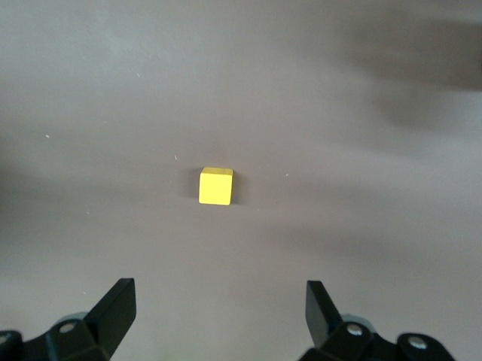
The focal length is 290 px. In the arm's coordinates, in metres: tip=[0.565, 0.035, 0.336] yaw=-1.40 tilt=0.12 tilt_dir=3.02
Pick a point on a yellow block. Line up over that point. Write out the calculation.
Yellow block: at (215, 180)
Spot straight below the gripper: (241, 171)
Error right in the picture ~ -0.039 m
Error up in the picture ~ -0.003 m
Picture right, in the arm's axes = (cos(yaw), sin(yaw)) = (cos(-1.40), sin(-1.40)) = (0.170, -0.985)
Picture up, in the arm's axes = (-sin(yaw), cos(yaw)) = (0.985, 0.170)
Move = error right * picture right + error up * picture up = -0.039 * (0.170, -0.985) + (-0.003) * (0.985, 0.170) = (-0.010, 0.038) m
New position = tip + move = (0.565, 0.035) + (-0.010, 0.038) = (0.555, 0.073) m
Distance to move = sqrt((-0.010)**2 + 0.038**2) = 0.039 m
Lined up before the move (within 0.02 m)? 0.039 >= 0.02, so no
